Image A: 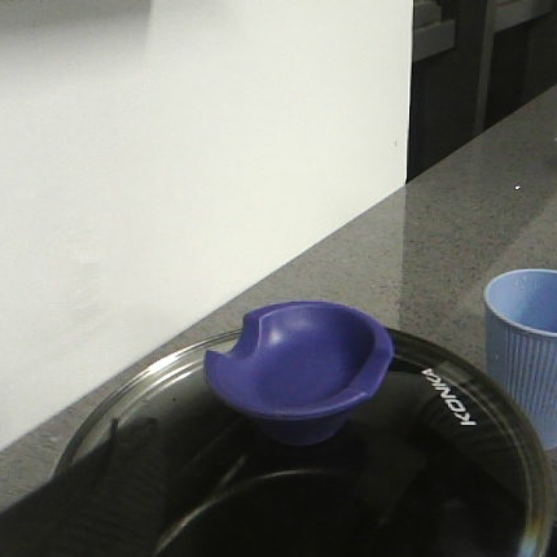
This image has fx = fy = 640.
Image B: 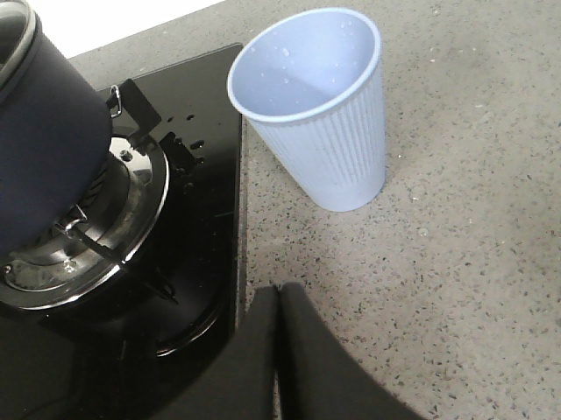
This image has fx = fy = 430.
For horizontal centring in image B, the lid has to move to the right.
